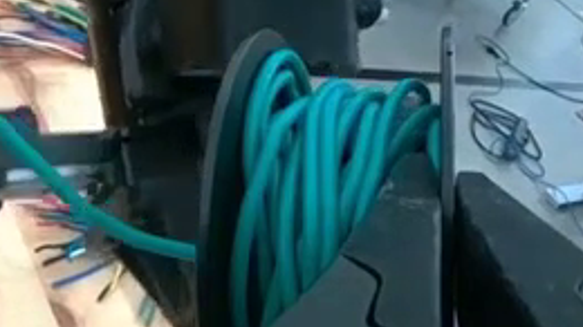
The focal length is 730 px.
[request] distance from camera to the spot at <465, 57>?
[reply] 321.3 centimetres
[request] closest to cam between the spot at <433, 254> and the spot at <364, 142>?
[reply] the spot at <433, 254>
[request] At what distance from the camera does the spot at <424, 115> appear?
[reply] 11.6 centimetres
